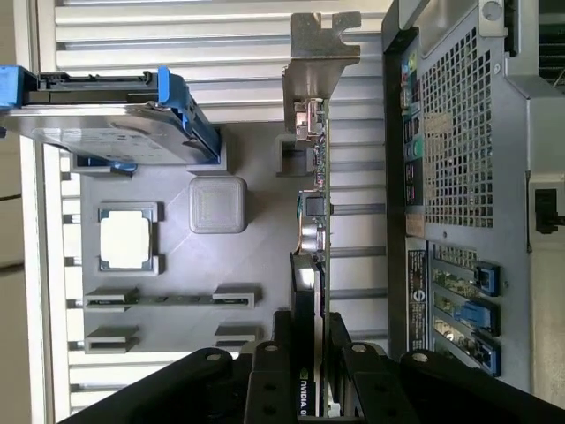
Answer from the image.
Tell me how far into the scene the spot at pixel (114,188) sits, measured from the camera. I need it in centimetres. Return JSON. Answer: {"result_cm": 31.2}
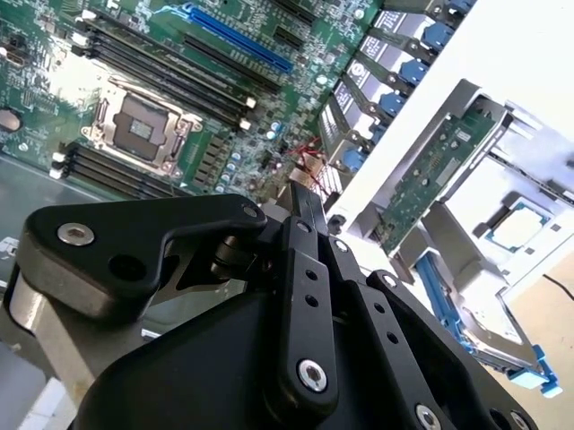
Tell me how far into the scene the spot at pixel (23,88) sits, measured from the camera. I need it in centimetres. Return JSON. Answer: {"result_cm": 31.9}
